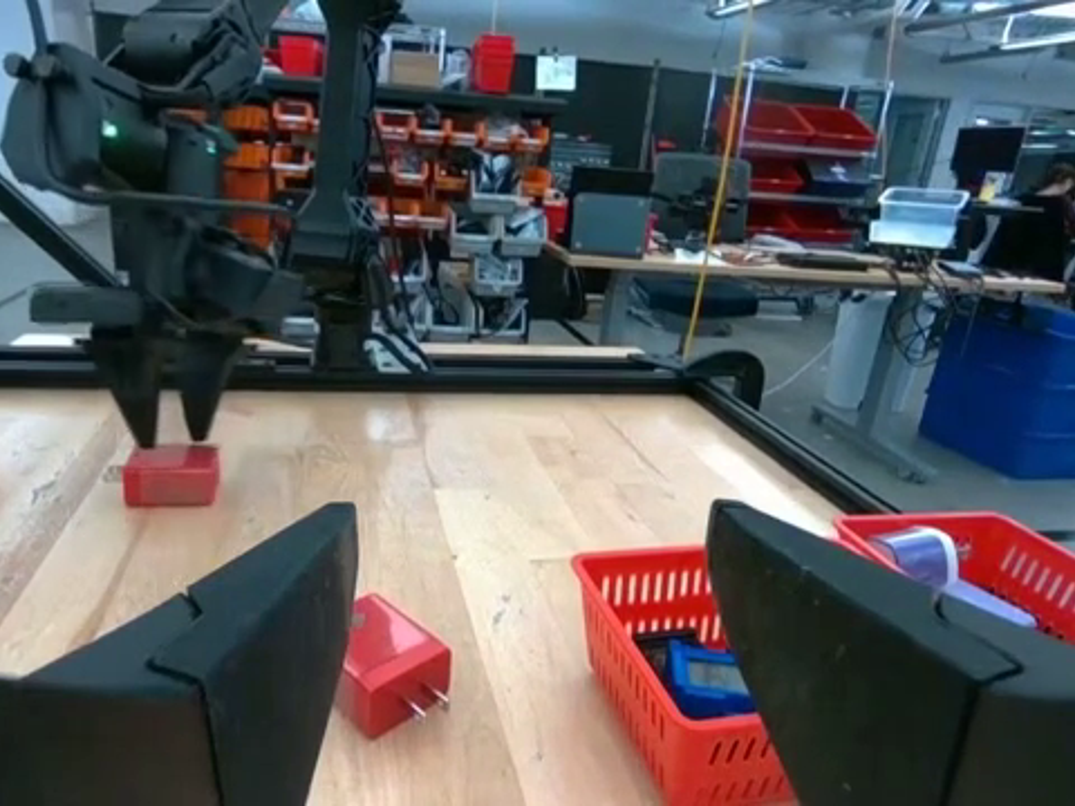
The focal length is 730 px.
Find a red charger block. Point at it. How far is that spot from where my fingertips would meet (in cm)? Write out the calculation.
Where the fingertips would meet: at (530, 528), depth ≈ 10.9 cm
Red charger block: at (395, 681), depth ≈ 30.6 cm
Forward = object depth - fingertip depth = 30.6 - 10.9 = 19.7 cm
Right of the fingertips ≈ -3.8 cm
Down from the fingertips ≈ 9.9 cm
Straight-line distance = √(forward² + right² + down²) = √(19.7² + (-3.8)² + 9.9²) = 22.4 cm
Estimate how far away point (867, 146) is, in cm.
382.4
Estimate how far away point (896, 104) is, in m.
4.452
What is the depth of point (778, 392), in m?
3.411
